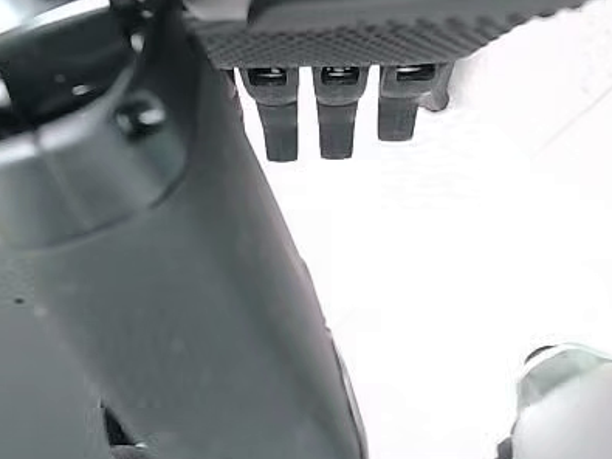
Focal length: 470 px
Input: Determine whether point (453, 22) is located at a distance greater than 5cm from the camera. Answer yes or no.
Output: yes
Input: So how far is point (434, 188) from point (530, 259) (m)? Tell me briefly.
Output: Taking depth into account, point (434, 188) and point (530, 259) are 0.130m apart.
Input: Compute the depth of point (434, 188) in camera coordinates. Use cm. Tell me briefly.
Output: The estimated depth of point (434, 188) from the camera is 56.7cm.
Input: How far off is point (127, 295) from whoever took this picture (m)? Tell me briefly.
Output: Point (127, 295) has a depth from the camera of 0.056m.
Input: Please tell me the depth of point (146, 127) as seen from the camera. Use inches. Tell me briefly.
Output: In camera coordinates, point (146, 127) has a depth of 1.9in.
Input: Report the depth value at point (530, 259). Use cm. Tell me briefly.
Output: Point (530, 259) is at a depth of 50.3cm.
